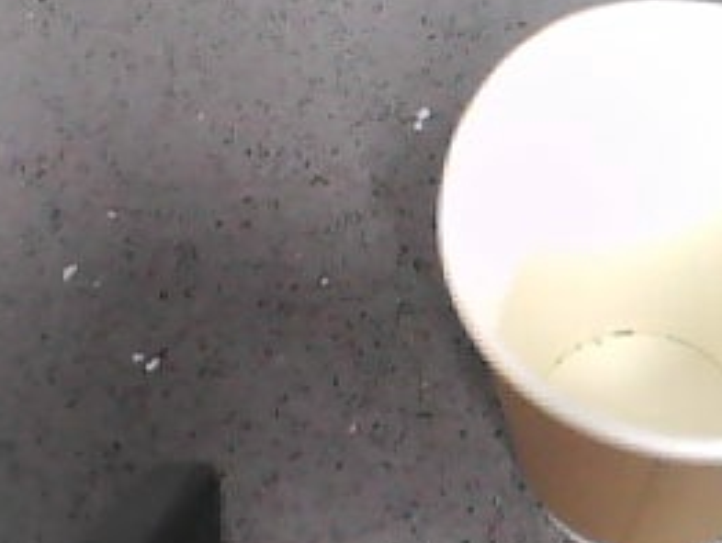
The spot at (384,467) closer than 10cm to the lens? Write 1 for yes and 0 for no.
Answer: 0
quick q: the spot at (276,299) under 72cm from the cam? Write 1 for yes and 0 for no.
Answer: 1
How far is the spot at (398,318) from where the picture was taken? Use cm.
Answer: 36.5cm
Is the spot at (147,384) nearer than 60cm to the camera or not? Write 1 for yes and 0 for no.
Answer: 1
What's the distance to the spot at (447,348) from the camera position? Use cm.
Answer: 35.9cm
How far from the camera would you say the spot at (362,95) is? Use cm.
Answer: 39.8cm
